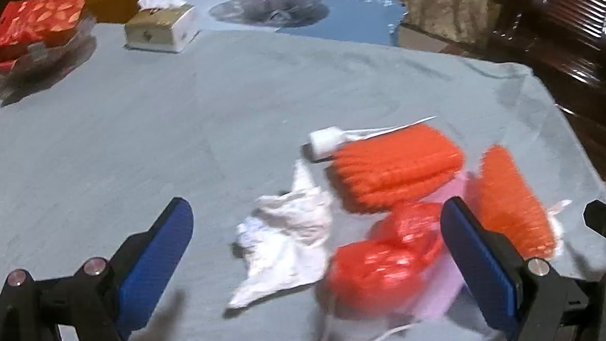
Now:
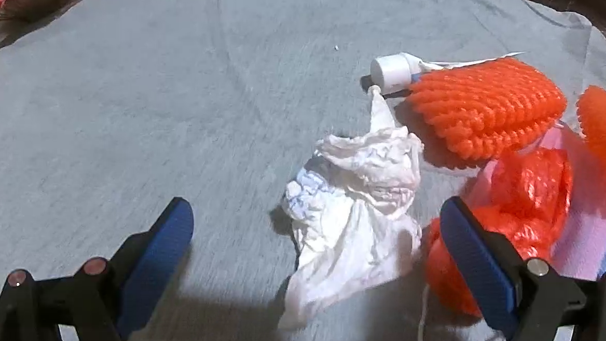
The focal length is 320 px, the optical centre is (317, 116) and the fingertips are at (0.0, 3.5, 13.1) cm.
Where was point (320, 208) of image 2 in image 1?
[260, 241]
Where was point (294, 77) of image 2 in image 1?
[251, 146]
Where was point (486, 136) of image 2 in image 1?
[385, 190]
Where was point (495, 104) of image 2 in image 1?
[392, 167]
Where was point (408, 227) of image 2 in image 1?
[319, 253]
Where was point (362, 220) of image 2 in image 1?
[288, 249]
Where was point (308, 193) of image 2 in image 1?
[252, 231]
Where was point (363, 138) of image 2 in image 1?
[286, 196]
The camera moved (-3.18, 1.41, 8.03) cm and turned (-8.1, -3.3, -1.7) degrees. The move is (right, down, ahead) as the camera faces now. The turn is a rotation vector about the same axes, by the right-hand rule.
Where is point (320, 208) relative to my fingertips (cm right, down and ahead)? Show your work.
Same point in image 1: (260, 241)
Lens distortion: too large to triangulate
Depth ≈ 13.9 cm
Right of the camera = (x - centre x) * depth / focal length = (320 - 317) * 13.9 / 320 = 0.1 cm
Down from the camera = (y - centre y) * depth / focal length = (208 - 116) * 13.9 / 320 = 4.0 cm
Offset = (right, down, depth) - fingertips = (0.1, 4.0, 13.9) - (0.0, 3.5, 13.1) = (0.1, 0.5, 0.8) cm
Between the fingers? maybe
